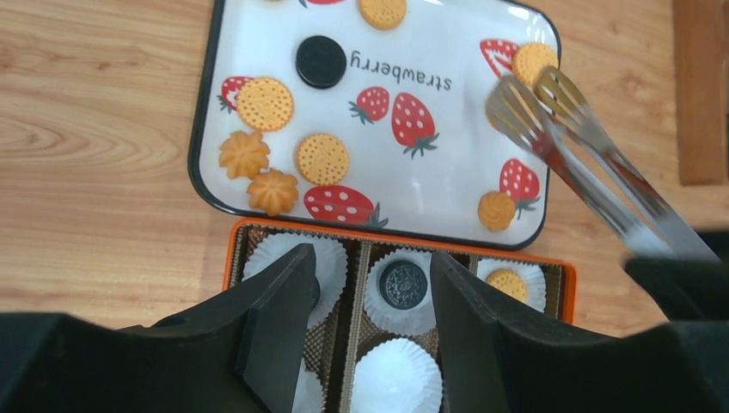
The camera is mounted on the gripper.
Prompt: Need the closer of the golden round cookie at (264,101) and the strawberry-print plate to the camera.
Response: The golden round cookie

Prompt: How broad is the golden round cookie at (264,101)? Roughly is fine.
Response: 0.05 meters

